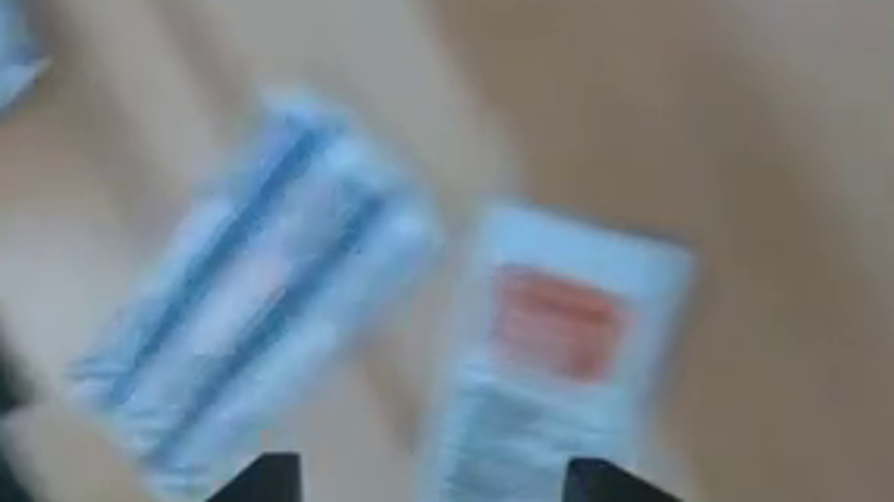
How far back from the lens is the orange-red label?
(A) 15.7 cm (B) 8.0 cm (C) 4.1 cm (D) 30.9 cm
A
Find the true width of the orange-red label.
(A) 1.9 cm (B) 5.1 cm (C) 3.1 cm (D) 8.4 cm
A
